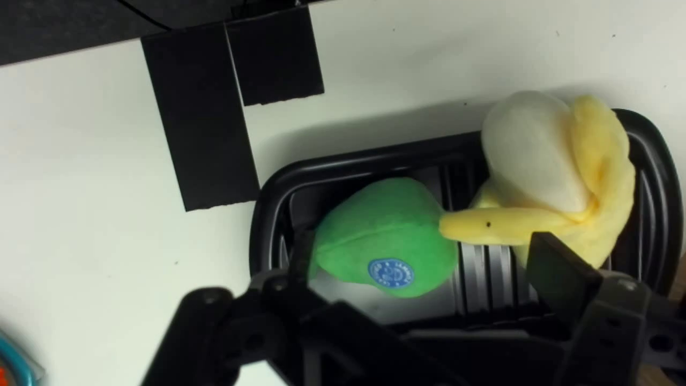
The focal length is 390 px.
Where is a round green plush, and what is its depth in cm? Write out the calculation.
Position in the image: (386, 235)
Opposite edges: (359, 190), (404, 297)
Size in pixels = √((404 − 359)² + (297 − 190)²) = 116 px
Actual size ≈ 6.3 cm
Depth = focal length × actual size / size in pixels = 390 × 6.3 / 116 = 21.2 cm
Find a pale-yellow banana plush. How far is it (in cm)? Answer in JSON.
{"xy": [606, 182], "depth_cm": 17.3}
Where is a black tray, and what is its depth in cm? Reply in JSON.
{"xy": [370, 161], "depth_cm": 22.3}
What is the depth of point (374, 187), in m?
0.222
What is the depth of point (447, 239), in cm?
20.2
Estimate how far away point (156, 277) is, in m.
0.266
